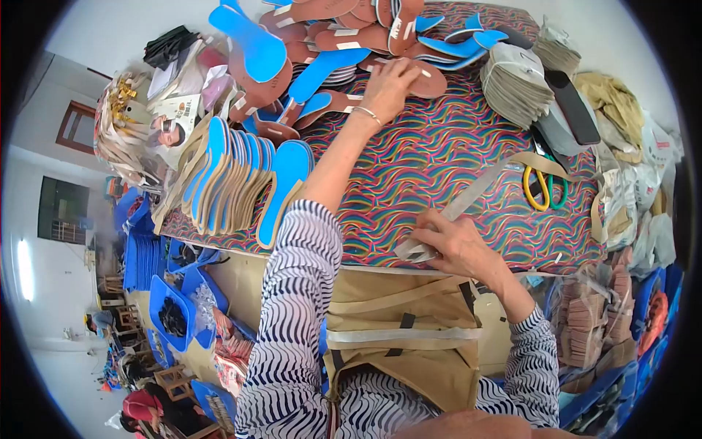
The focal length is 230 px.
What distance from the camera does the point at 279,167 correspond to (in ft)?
1.413

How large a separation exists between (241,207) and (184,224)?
35.9cm

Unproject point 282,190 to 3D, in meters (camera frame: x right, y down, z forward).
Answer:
(-0.132, -0.053, 0.438)

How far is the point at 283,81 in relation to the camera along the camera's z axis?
0.362 metres

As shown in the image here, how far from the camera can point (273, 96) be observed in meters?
0.380

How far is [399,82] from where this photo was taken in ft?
1.065

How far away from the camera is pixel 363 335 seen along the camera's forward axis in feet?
1.411

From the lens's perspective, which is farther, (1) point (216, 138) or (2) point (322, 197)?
(1) point (216, 138)

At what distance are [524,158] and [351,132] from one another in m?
0.308

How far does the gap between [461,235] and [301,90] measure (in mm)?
400

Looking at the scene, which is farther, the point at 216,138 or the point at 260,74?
the point at 216,138

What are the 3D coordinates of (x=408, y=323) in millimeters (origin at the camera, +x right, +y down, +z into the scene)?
(124, 223, 422)

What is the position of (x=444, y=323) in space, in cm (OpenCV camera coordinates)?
(20.8, 23.3, 41.9)

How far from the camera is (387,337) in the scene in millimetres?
410

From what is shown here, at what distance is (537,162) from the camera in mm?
288

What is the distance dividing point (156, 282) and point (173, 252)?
0.444 metres

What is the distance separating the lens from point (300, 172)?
41.6cm

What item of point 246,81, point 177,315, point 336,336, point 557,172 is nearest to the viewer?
point 557,172

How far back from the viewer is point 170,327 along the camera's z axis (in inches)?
45.84

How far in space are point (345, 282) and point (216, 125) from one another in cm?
41.6

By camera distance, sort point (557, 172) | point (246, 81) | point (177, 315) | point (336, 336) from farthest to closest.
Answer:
point (177, 315) → point (336, 336) → point (246, 81) → point (557, 172)

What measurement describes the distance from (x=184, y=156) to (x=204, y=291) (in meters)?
1.222

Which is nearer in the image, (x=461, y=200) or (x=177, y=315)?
(x=461, y=200)
